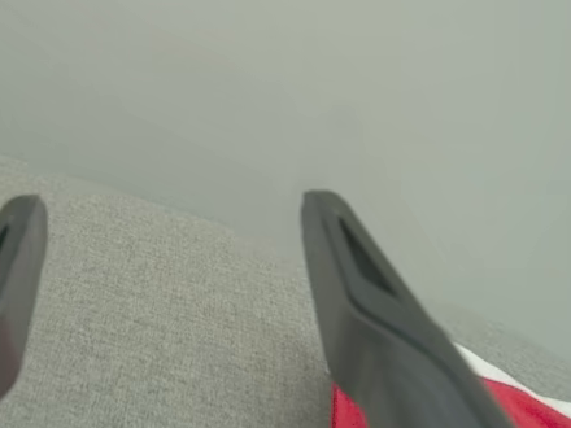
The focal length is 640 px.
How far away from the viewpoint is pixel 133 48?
54.9 centimetres

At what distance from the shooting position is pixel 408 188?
65.9cm

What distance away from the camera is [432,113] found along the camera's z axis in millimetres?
606

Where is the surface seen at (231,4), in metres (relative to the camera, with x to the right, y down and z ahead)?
(-0.044, -0.175, 0.528)

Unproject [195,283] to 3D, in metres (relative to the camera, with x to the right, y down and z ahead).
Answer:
(-0.042, 0.033, 0.303)

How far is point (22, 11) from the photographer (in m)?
0.520

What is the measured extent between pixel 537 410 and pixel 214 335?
0.418 ft

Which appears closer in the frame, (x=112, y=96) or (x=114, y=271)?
(x=114, y=271)

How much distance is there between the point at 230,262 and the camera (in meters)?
0.325

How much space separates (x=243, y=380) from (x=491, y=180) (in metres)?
0.449

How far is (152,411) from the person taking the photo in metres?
0.242

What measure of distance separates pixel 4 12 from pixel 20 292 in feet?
1.694

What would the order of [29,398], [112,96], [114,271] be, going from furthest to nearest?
[112,96], [114,271], [29,398]

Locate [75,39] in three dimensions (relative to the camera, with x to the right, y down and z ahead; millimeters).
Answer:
(-184, -155, 541)

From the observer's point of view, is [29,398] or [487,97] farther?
[487,97]

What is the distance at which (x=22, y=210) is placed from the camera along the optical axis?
0.096 meters

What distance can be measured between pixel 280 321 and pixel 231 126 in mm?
327

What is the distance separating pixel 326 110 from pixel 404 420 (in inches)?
21.06

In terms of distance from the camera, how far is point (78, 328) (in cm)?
25.2

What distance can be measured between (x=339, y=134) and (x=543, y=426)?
14.95 inches

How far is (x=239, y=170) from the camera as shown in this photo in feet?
2.101

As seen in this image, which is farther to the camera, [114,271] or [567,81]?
[567,81]

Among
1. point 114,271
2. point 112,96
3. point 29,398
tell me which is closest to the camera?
point 29,398
